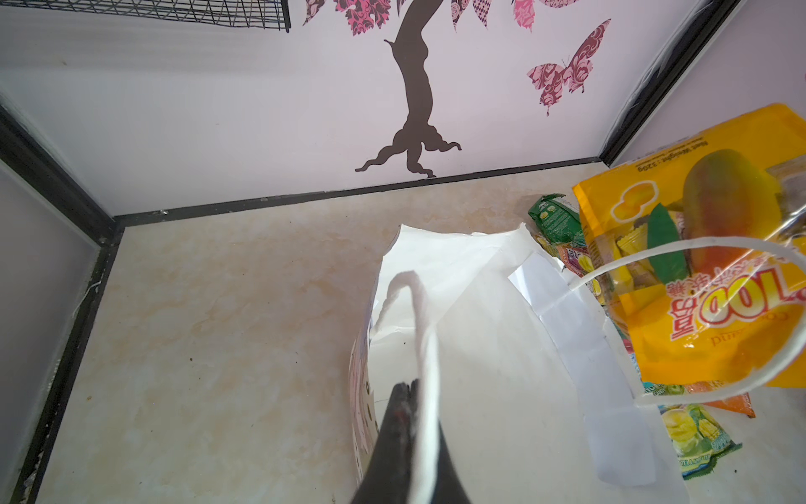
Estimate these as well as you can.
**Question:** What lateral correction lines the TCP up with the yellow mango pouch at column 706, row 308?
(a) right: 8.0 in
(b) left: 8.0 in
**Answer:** (a)

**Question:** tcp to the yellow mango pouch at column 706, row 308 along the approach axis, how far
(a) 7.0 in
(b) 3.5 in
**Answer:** (b)

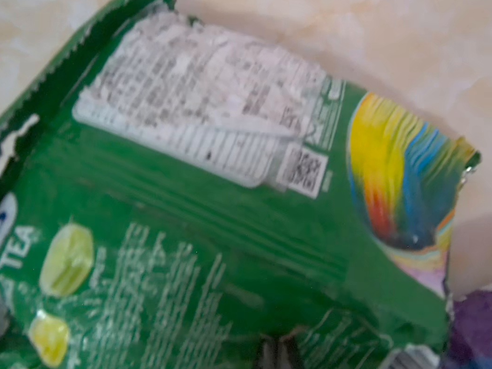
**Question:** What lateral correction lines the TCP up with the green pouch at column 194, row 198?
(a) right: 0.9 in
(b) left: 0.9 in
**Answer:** (b)

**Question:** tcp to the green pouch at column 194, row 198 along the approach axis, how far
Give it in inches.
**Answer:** 0.3 in

